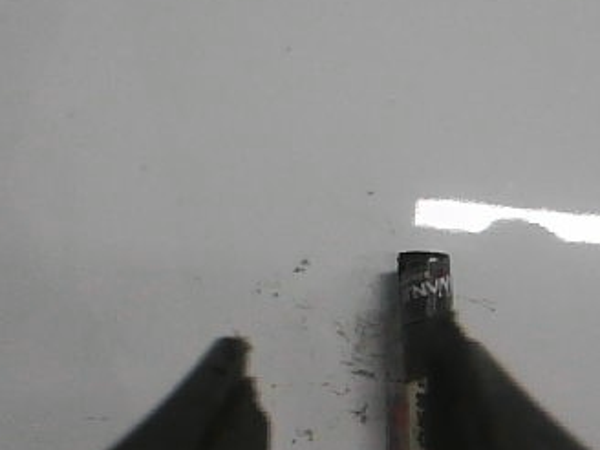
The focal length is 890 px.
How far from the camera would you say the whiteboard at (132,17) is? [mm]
375
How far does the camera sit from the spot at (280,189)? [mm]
370
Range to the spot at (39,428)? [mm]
374
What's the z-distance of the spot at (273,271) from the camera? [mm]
369
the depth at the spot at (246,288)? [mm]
370
